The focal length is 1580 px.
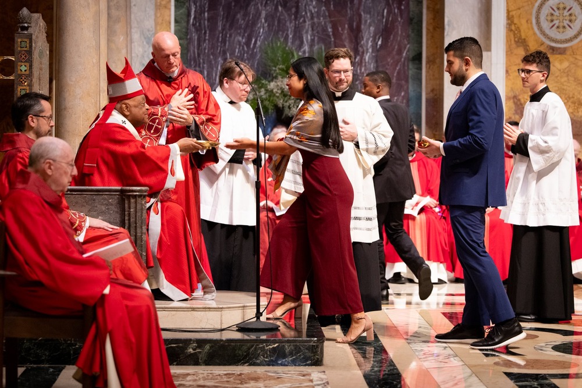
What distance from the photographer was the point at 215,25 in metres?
20.2

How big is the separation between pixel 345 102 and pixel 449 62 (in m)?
1.40

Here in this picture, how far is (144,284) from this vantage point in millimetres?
7926

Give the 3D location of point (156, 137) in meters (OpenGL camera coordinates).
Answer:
(-0.90, 0.38, -10.58)

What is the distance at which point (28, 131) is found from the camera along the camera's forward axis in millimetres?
9797

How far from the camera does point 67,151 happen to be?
272 inches

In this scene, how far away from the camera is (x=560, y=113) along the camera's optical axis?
37.9 ft

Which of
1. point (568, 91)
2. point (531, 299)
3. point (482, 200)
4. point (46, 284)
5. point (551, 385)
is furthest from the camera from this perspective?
point (568, 91)

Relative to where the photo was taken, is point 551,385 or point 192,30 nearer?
point 551,385

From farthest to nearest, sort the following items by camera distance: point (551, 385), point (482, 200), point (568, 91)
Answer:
point (568, 91) → point (482, 200) → point (551, 385)

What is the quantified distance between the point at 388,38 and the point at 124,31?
410 cm

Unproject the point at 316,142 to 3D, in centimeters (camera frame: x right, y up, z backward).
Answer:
(15, 31, -940)

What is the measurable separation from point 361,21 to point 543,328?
10.0m

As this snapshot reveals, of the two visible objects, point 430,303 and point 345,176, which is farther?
point 430,303

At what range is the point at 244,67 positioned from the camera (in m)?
11.2

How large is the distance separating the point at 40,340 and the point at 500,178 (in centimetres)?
306

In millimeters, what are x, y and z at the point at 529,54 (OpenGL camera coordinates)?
(1795, 1045, -11906)

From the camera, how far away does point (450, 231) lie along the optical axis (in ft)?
56.2

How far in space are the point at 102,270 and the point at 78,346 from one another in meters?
2.12

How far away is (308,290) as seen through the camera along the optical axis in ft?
33.2

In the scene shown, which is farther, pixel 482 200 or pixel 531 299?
pixel 531 299

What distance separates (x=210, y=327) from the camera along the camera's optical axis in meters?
9.12

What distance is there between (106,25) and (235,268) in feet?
14.8
